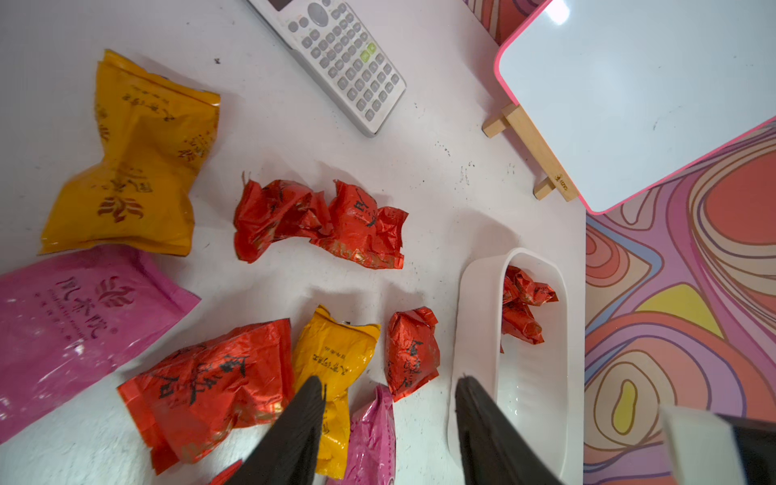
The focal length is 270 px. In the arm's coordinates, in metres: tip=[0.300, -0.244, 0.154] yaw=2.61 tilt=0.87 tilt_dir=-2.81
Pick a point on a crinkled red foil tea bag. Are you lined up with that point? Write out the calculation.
Crinkled red foil tea bag: at (222, 384)
Going straight down, the gripper lands at: (296, 345)
Gap right in the picture ~ -0.037 m
Gap up in the picture ~ -0.017 m
Picture right, in the arm's axes = (cos(yaw), sin(yaw)) = (cos(2.61), sin(2.61)) = (-0.862, 0.507)
Picture up, in the arm's axes = (-sin(yaw), cos(yaw)) = (-0.507, -0.862)
Move = gap right * picture right + gap up * picture up = -0.037 * (-0.862, 0.507) + (-0.017) * (-0.507, -0.862) = (0.041, -0.004) m
Goal = tip + move = (0.300, -0.244) + (0.041, -0.004) = (0.341, -0.248) m
Distance to move = sqrt(0.041**2 + (-0.004)**2) = 0.041 m
Lined up (within 0.02 m)? 0.041 >= 0.02, so no
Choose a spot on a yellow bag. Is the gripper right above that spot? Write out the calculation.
Yellow bag: at (125, 203)
Going straight down, the gripper lands at: (296, 345)
Gap right in the picture ~ -0.085 m
Gap up in the picture ~ 0.070 m
Picture right, in the arm's axes = (cos(yaw), sin(yaw)) = (cos(2.61), sin(2.61)) = (-0.862, 0.507)
Picture up, in the arm's axes = (-sin(yaw), cos(yaw)) = (-0.507, -0.862)
Move = gap right * picture right + gap up * picture up = -0.085 * (-0.862, 0.507) + 0.070 * (-0.507, -0.862) = (0.038, -0.103) m
Goal = tip + move = (0.300, -0.244) + (0.038, -0.103) = (0.338, -0.347) m
Distance to move = sqrt(0.038**2 + (-0.103)**2) = 0.110 m
Lined up (within 0.02 m)? 0.110 >= 0.02, so no
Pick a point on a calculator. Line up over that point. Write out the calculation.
Calculator: at (330, 43)
Going straight down, the gripper lands at: (296, 345)
Gap right in the picture ~ 0.025 m
Gap up in the picture ~ 0.233 m
Picture right, in the arm's axes = (cos(yaw), sin(yaw)) = (cos(2.61), sin(2.61)) = (-0.862, 0.507)
Picture up, in the arm's axes = (-sin(yaw), cos(yaw)) = (-0.507, -0.862)
Move = gap right * picture right + gap up * picture up = 0.025 * (-0.862, 0.507) + 0.233 * (-0.507, -0.862) = (-0.140, -0.188) m
Goal = tip + move = (0.300, -0.244) + (-0.140, -0.188) = (0.160, -0.432) m
Distance to move = sqrt((-0.140)**2 + (-0.188)**2) = 0.234 m
Lined up before the move (within 0.02 m)? 0.234 >= 0.02, so no
